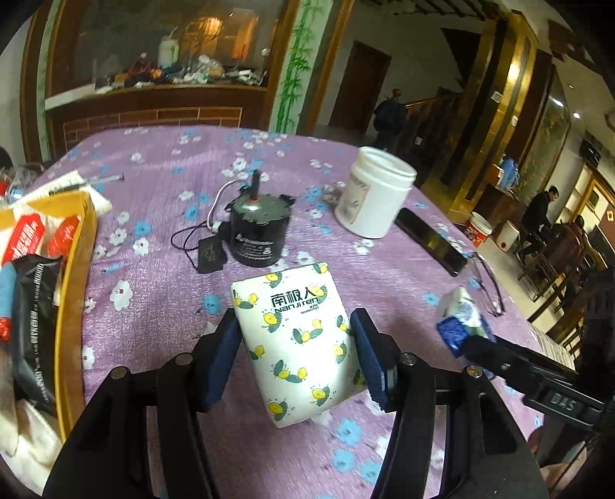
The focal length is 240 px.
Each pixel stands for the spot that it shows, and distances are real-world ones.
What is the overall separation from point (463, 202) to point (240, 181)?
217.5 centimetres

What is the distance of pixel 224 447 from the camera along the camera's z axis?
0.109 metres

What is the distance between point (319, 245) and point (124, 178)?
32.0 centimetres

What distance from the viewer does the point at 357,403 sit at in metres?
0.152

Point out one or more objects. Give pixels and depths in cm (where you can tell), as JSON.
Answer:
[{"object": "lemon pack", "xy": [298, 342], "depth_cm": 10.0}, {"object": "black motor", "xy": [260, 234], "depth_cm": 21.0}, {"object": "purple desk", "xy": [162, 180], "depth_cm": 30.8}, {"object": "yellow bin", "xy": [73, 276]}]

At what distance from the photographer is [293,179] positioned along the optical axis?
40.6cm

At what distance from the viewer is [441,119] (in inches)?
99.60

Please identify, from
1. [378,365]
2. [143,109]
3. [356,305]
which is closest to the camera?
[378,365]

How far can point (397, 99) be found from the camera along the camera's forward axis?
8.245 ft

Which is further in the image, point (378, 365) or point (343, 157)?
point (343, 157)

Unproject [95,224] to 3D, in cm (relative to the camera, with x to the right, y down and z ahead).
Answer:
(-22.5, -3.0, 19.5)

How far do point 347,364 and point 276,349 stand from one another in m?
0.033

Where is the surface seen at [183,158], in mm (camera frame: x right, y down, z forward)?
(-202, -168, 370)

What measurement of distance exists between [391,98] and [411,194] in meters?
2.972

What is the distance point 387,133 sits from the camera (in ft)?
9.049

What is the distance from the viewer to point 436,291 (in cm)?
26.9

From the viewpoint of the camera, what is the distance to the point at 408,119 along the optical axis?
2594 mm

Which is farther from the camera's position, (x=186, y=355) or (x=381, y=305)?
(x=381, y=305)
